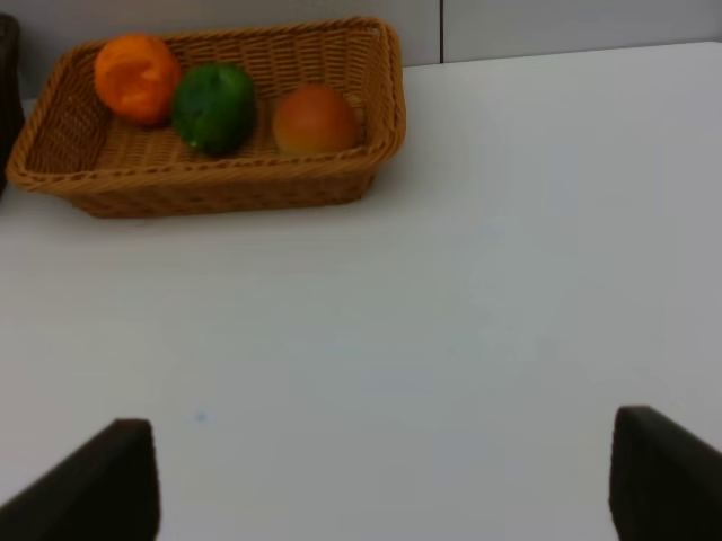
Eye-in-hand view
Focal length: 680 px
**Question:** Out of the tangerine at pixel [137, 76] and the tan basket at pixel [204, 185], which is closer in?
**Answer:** The tan basket

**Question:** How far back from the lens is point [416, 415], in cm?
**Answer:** 41.0 cm

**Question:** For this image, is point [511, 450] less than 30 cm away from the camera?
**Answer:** No

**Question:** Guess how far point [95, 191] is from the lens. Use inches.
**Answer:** 19.0 in

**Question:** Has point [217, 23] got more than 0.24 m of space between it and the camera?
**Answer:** Yes

